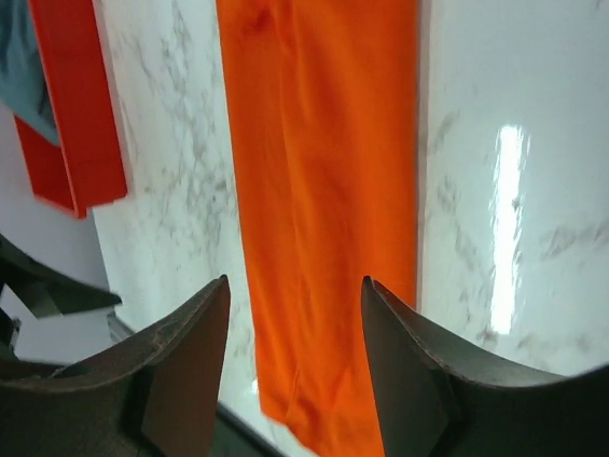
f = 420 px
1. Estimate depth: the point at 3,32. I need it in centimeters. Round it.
66
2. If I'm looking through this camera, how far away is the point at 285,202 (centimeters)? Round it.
35
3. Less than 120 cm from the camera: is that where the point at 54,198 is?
Yes
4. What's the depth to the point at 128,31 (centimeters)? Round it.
50
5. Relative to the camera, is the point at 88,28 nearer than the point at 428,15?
No
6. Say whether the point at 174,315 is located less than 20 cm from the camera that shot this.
Yes
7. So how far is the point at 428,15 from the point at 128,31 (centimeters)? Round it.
40
